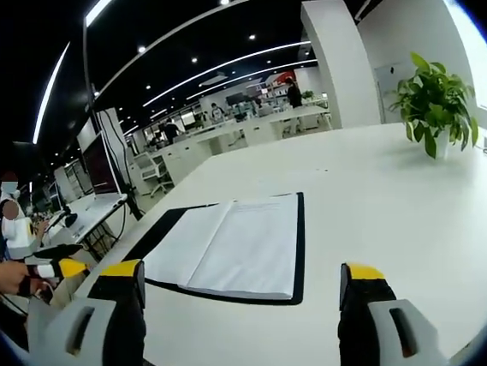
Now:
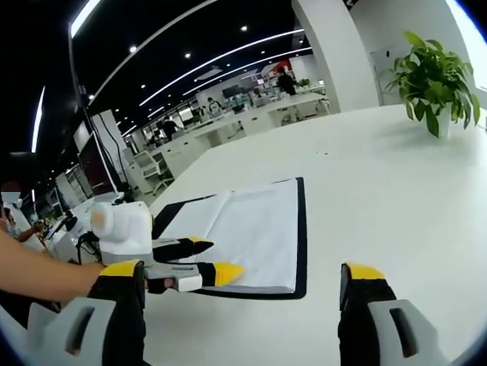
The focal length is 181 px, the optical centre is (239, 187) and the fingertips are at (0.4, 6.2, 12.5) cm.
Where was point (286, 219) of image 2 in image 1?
[286, 232]
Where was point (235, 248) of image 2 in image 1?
[236, 257]
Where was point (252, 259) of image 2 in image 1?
[253, 268]
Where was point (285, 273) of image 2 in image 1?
[284, 281]
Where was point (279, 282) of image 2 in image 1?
[278, 289]
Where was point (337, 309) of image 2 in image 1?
[337, 310]
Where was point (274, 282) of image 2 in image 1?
[273, 289]
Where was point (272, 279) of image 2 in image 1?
[271, 286]
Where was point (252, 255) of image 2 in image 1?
[253, 265]
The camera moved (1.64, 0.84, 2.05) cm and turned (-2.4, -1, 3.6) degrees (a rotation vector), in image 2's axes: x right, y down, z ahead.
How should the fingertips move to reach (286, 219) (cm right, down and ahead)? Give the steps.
Same point in image 1: (286, 232)
Lens distortion: small
With the camera's turn undone = (286, 232) rotated by (2.4, 1, -3.6) degrees = (291, 221)
Disparity in x = 291 − 286 = 5 px, too small to triangulate
Estimated depth ≈ 32.1 cm
Right of the camera ≈ 8.6 cm
Down from the camera ≈ 5.9 cm
Offset = (right, down, depth) − fingertips = (8.6, 5.9, 32.1) − (0.4, 6.2, 12.5) = (8.2, -0.3, 19.6) cm
Would the fingertips close on that exact spot? no
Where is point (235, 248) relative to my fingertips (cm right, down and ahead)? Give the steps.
Same point in image 1: (236, 257)
Lens distortion: small
With the camera's turn undone = (236, 257) rotated by (2.4, 1, -3.6) degrees = (243, 248)
Disparity in x = 243 − 235 = 8 px, too small to triangulate
Estimated depth ≈ 30.7 cm
Right of the camera ≈ -0.6 cm
Down from the camera ≈ 10.7 cm
Offset = (right, down, depth) − fingertips = (-0.6, 10.7, 30.7) − (0.4, 6.2, 12.5) = (-1.0, 4.5, 18.2) cm
Would the fingertips close on that exact spot? no
